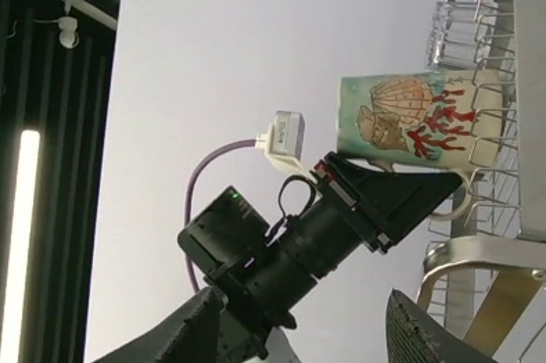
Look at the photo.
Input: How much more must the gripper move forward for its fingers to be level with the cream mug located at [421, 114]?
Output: 0.297 m
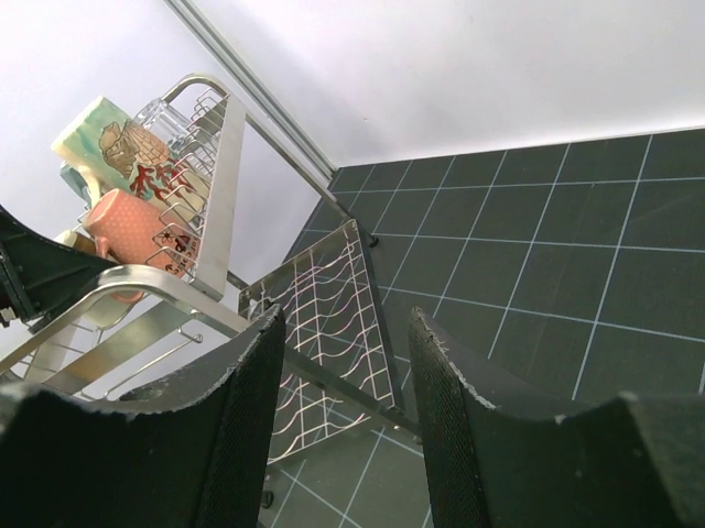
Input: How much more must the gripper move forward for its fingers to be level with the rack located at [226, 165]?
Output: 0.291 m
